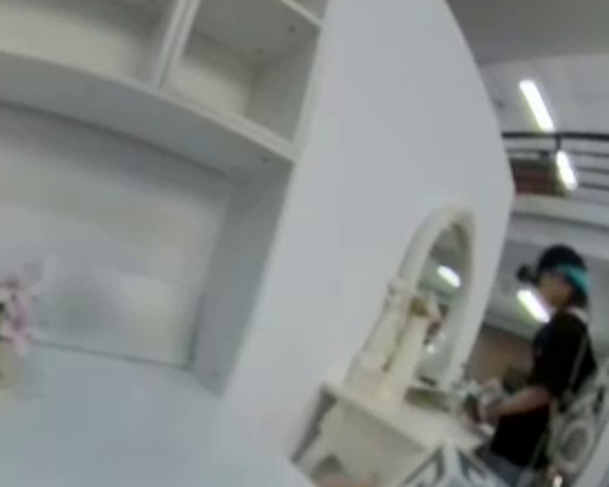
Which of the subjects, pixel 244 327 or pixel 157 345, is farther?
pixel 157 345

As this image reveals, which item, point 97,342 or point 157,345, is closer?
point 97,342

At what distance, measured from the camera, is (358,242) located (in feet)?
3.917

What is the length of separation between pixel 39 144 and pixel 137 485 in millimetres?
689

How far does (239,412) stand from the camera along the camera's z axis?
923 millimetres

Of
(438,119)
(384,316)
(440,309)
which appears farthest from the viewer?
(440,309)

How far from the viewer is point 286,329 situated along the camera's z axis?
1.015 meters

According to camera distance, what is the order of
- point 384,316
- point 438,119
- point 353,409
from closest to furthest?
point 353,409, point 384,316, point 438,119

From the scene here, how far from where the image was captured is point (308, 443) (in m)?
1.166

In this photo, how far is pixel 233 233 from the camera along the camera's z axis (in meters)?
0.792

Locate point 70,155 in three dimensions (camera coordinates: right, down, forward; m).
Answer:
(-0.462, -0.222, 0.622)

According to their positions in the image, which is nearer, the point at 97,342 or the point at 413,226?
the point at 97,342

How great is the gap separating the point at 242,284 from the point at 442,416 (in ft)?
3.578

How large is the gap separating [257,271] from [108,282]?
0.330 m

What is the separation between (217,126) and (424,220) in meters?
1.060

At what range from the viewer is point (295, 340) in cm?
104.5

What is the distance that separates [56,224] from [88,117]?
0.771 feet

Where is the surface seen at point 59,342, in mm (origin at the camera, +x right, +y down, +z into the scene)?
(-513, 186, 567)

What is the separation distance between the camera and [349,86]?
3.680 feet

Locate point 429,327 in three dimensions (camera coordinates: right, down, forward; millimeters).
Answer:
(505, 302, 1384)

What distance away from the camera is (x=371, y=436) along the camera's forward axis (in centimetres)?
99.4

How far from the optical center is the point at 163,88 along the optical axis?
531mm

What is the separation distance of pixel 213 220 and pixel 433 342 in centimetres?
118.4
